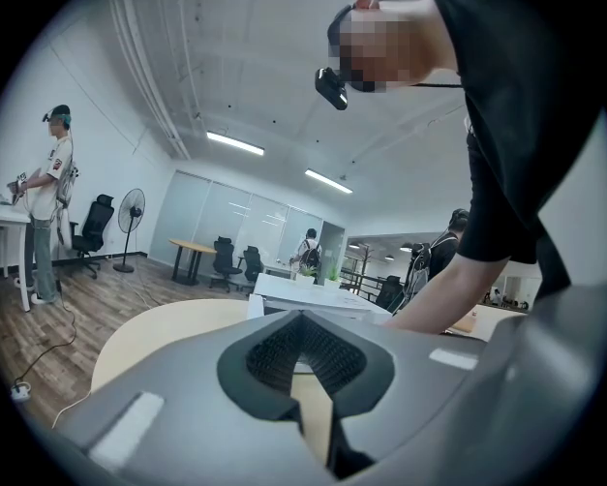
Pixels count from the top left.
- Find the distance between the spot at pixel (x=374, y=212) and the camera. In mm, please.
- 4170 millimetres
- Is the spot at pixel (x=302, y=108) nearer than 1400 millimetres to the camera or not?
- nope
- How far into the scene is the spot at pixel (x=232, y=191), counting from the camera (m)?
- 3.660 metres
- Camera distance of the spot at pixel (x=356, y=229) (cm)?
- 473.3 centimetres
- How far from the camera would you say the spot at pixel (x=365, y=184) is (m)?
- 4.297 metres
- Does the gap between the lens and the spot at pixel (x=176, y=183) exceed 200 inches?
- nope
